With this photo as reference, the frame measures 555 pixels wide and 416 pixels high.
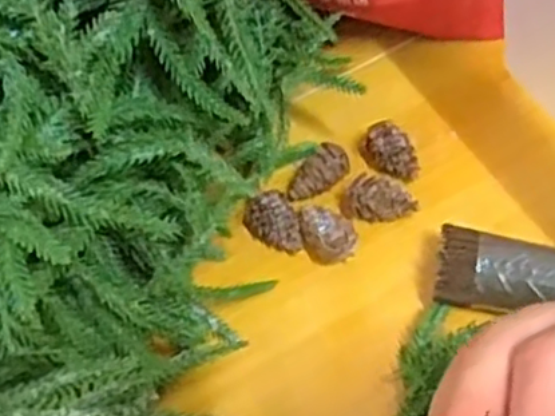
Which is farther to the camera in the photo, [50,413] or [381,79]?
[381,79]

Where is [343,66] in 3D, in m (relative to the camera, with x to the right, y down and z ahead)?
(0.039, -0.083, 0.472)

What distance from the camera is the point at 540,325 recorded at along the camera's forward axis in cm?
19.1

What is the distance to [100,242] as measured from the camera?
1.207 ft

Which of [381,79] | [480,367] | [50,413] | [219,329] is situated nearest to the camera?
[480,367]

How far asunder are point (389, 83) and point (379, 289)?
12.9cm

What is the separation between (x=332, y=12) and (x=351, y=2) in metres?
0.019

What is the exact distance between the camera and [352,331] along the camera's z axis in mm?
407

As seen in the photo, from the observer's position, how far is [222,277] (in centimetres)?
42.1

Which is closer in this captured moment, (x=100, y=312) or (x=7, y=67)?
(x=7, y=67)

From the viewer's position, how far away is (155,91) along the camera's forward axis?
405 millimetres

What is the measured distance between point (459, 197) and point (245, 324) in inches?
5.07

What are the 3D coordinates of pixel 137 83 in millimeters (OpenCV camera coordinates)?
(-67, -60, 404)

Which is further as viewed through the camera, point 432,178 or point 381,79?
point 381,79

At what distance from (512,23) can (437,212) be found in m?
0.108

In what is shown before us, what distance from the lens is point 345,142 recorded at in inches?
17.93

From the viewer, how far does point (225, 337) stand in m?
0.402

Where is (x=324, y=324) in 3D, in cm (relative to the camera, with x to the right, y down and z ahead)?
(2.4, 5.9, 41.1)

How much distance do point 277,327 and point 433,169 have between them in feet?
0.386

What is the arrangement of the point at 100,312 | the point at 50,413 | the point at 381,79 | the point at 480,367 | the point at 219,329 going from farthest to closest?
the point at 381,79, the point at 219,329, the point at 100,312, the point at 50,413, the point at 480,367

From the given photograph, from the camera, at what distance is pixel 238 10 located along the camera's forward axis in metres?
0.380

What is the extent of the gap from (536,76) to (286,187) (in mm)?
147

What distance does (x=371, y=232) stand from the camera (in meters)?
0.420
